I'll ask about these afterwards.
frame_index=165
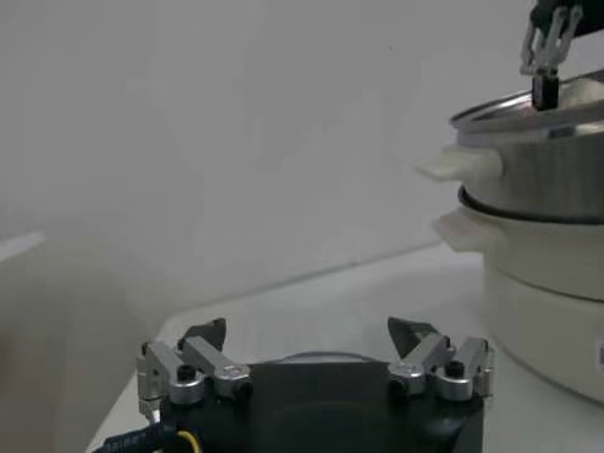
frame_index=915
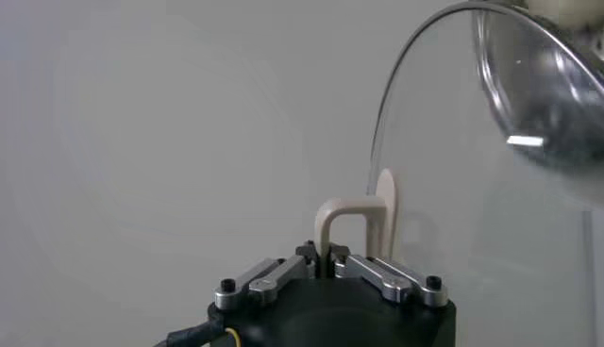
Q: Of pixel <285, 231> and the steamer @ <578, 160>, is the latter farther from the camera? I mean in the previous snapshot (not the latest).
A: No
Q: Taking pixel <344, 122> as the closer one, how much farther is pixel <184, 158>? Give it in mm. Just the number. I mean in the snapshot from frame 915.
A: 86
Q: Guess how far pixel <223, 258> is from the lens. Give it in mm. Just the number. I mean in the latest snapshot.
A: 640
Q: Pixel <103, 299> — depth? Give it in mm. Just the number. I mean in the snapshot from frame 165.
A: 696
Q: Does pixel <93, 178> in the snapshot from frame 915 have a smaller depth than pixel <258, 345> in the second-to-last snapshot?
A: No
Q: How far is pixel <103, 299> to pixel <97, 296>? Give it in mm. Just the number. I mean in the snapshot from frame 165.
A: 11
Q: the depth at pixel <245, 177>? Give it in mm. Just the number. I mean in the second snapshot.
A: 620
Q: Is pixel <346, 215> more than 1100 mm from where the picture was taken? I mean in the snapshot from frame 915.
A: No
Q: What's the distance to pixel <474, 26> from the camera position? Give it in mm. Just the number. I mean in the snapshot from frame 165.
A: 611
